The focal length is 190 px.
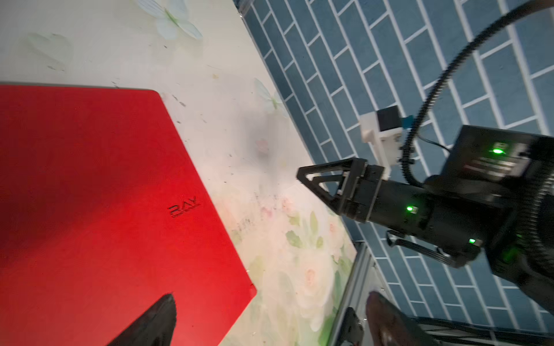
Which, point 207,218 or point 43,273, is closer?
point 43,273

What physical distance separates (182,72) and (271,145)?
20.3 cm

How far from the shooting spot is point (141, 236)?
0.204m

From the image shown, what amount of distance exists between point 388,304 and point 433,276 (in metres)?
0.634

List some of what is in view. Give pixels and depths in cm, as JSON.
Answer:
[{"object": "folder", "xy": [89, 195], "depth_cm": 18.7}]

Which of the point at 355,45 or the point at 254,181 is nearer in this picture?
the point at 254,181

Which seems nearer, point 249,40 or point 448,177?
point 448,177

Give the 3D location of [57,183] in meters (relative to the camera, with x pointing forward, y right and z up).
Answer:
(0.174, -0.192, 0.004)

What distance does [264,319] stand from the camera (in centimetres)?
29.8

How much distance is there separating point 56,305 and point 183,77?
0.975ft

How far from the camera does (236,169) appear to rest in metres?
0.335

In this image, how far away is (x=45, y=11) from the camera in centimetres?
20.8

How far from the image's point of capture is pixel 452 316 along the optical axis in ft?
1.785

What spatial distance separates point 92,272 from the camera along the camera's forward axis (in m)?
0.173

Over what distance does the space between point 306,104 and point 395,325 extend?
55.3cm

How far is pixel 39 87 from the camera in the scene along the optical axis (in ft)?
0.606

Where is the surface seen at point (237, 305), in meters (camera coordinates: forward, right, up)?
(0.260, -0.042, -0.148)

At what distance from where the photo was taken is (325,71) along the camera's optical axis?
0.492 m
